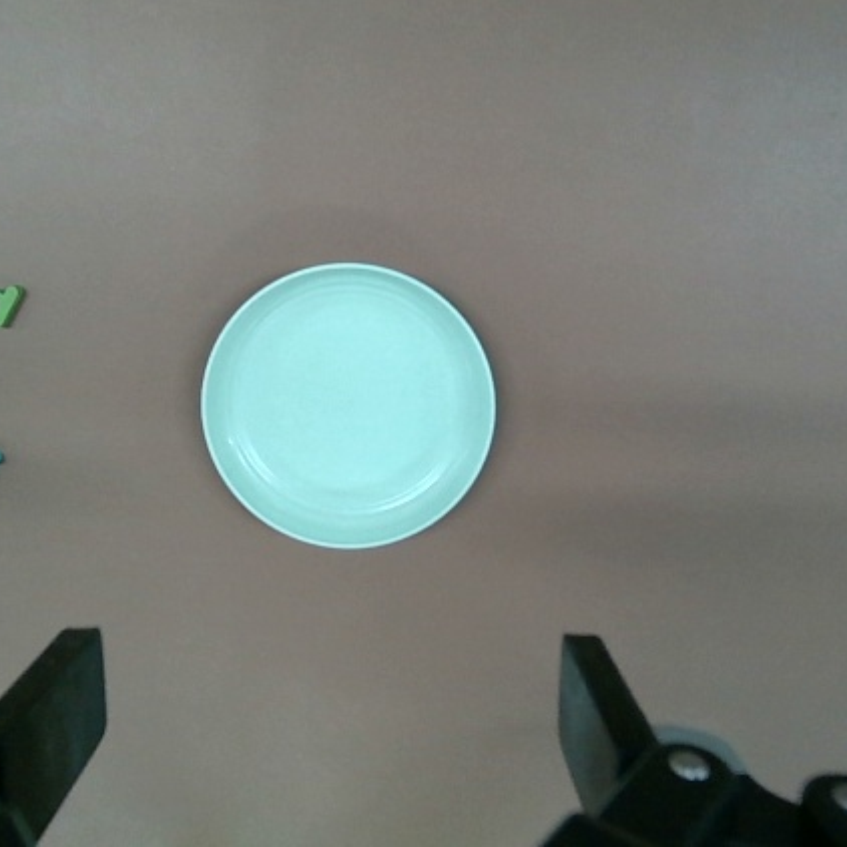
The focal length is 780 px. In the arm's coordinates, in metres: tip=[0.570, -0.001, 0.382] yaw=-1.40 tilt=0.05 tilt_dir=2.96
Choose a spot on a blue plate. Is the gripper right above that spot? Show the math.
Blue plate: pixel (348, 384)
Going straight down, the gripper lands at: (379, 364)
Offset right in the picture ≈ -0.022 m
Offset up in the picture ≈ -0.014 m
Picture right, in the arm's axes = (cos(yaw), sin(yaw)) = (cos(-1.40), sin(-1.40)) = (0.170, -0.985)
Picture up, in the arm's axes = (-sin(yaw), cos(yaw)) = (0.985, 0.170)
Move = offset right × picture right + offset up × picture up = -0.022 × (0.170, -0.985) + (-0.014) × (0.985, 0.170) = (-0.018, 0.019) m
Target = tip + move = (0.570, -0.001) + (-0.018, 0.019) = (0.552, 0.018) m
Length of the move = √((-0.018)² + 0.019²) = 0.026 m
Lined up (within 0.02 m)? 0.026 ≥ 0.02, so no
